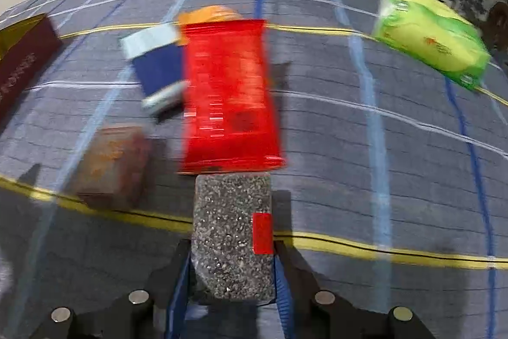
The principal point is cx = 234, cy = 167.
Give me the signed offset of the small brown packet from the camera along each of the axes x right, y down, z forward, in inches. (-2.5, -0.3, 5.4)
Camera-frame coordinates of the grey speckled snack bar (x right, y down, z forward), in inches? (0.0, 0.9, 4.2)
